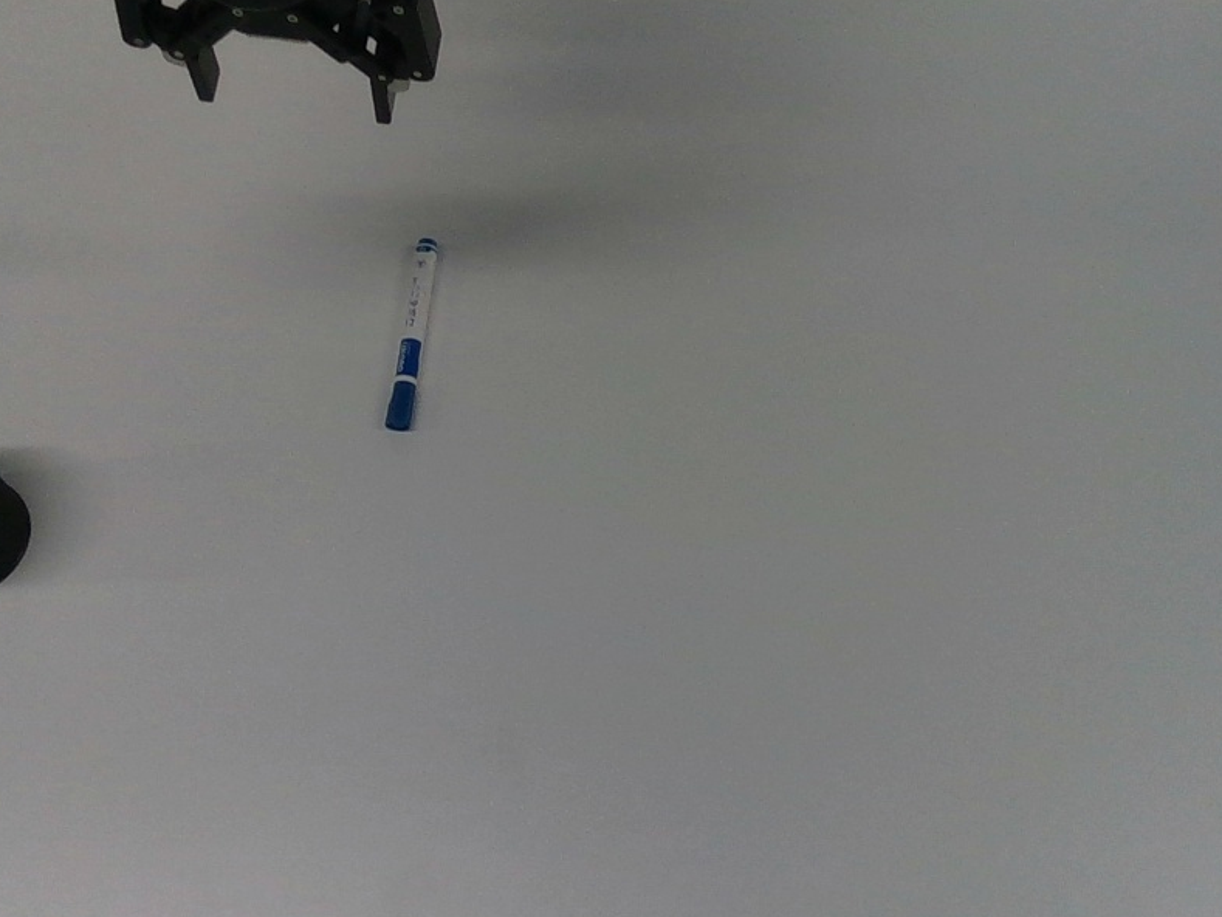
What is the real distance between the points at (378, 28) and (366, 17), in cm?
1.1
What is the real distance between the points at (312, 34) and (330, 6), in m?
0.018
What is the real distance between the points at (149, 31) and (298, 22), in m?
0.085
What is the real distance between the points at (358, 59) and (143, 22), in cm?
10.3
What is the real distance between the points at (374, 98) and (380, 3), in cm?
6.8
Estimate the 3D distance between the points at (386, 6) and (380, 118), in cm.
9.3
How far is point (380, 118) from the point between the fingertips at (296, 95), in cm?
4.8
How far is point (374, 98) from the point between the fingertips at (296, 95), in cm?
5.1
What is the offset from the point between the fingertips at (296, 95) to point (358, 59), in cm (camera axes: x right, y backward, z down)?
4.1, 5.5, -0.4
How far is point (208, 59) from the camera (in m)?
0.710
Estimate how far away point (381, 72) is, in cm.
67.5
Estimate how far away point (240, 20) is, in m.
0.639
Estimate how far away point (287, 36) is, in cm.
66.0
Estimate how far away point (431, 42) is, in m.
0.677
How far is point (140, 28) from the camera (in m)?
0.666
